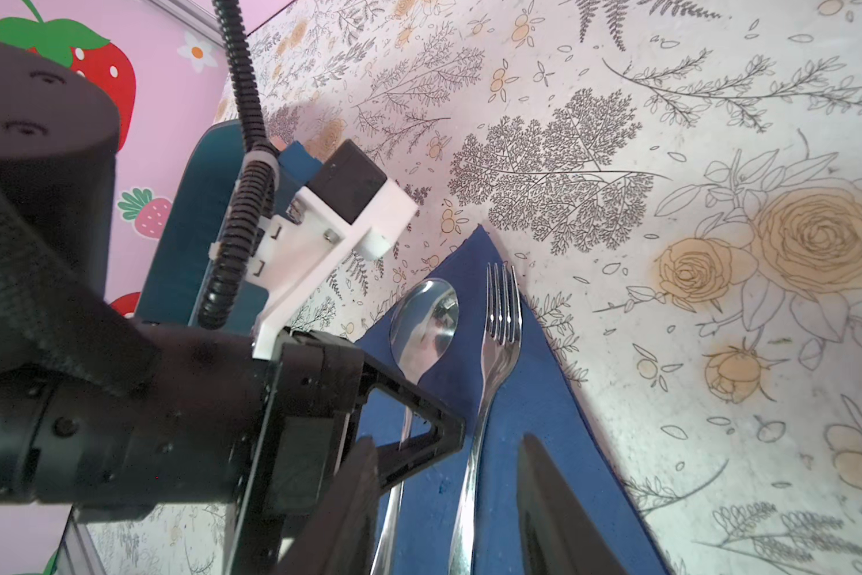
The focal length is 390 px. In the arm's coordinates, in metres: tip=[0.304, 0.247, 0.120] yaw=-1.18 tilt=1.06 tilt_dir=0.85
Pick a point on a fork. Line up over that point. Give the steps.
Fork: pixel (501, 345)
Where the gripper would land: (588, 443)
Gap right in the image ≈ -0.039 m
Gap up in the image ≈ 0.043 m
Image right, in the arm's axes = (cos(yaw), sin(yaw)) = (cos(-1.18), sin(-1.18)) = (0.381, -0.925)
Image up, in the arm's axes = (-sin(yaw), cos(yaw)) = (0.925, 0.381)
Move = gap right × image right + gap up × image up = -0.039 × (0.381, -0.925) + 0.043 × (0.925, 0.381) = (0.025, 0.052) m
New position = tip + move = (0.304, 0.247) + (0.025, 0.052) = (0.329, 0.299) m
Length of the move = √(0.025² + 0.052²) = 0.058 m
Lined up already (within 0.02 m)? 0.058 ≥ 0.02, so no
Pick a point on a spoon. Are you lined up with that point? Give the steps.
Spoon: pixel (424, 317)
Where the gripper would land: (588, 443)
Gap right in the image ≈ -0.090 m
Gap up in the image ≈ 0.065 m
Image right, in the arm's axes = (cos(yaw), sin(yaw)) = (cos(-1.18), sin(-1.18)) = (0.381, -0.925)
Image up, in the arm's axes = (-sin(yaw), cos(yaw)) = (0.925, 0.381)
Move = gap right × image right + gap up × image up = -0.090 × (0.381, -0.925) + 0.065 × (0.925, 0.381) = (0.026, 0.108) m
New position = tip + move = (0.304, 0.247) + (0.026, 0.108) = (0.330, 0.355) m
Length of the move = √(0.026² + 0.108²) = 0.111 m
Lined up (within 0.02 m)? 0.111 ≥ 0.02, so no
